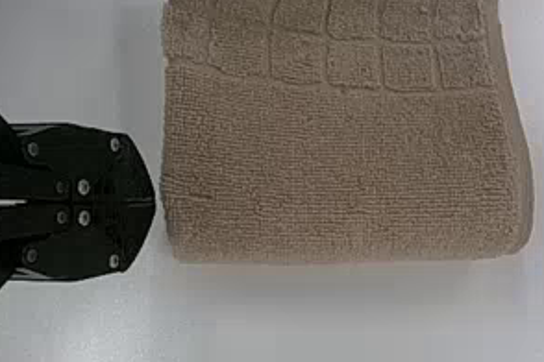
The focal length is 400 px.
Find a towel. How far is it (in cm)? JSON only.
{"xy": [346, 150], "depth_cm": 20.0}
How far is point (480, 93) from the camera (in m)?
0.208
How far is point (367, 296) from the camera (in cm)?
22.6
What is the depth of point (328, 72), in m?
0.210
